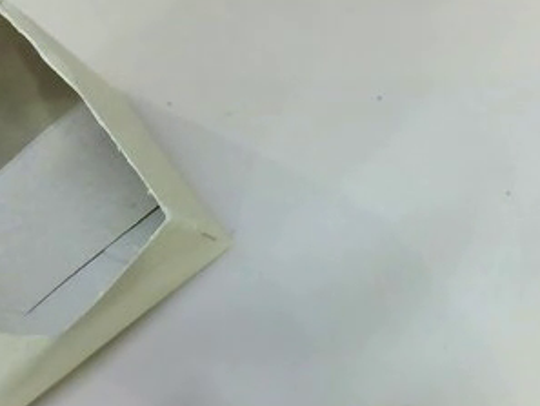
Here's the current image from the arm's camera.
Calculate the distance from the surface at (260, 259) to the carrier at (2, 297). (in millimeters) 106 mm.
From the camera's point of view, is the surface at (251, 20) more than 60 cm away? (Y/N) N.
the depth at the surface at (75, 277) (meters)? 0.248 m.
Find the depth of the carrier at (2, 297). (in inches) 9.8 in.
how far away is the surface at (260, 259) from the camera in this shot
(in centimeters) 24.1 cm.
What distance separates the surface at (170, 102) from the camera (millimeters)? 256 mm.
